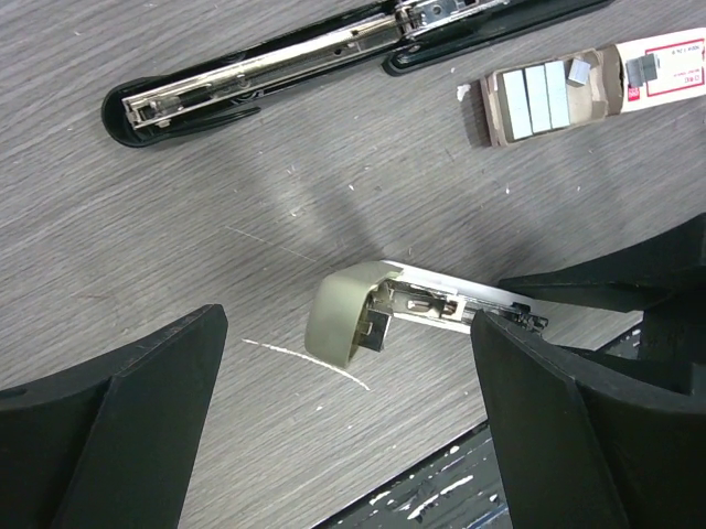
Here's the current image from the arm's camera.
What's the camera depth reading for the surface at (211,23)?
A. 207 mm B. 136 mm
A.
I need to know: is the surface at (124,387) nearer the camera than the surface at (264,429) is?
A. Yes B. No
A.
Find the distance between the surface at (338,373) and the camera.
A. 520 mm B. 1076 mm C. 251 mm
C.
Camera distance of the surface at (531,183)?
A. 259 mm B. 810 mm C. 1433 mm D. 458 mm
A.
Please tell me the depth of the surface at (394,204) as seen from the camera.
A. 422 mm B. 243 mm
B.
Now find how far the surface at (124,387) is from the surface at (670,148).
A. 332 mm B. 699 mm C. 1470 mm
A.
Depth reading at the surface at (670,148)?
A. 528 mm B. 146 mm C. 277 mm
C.
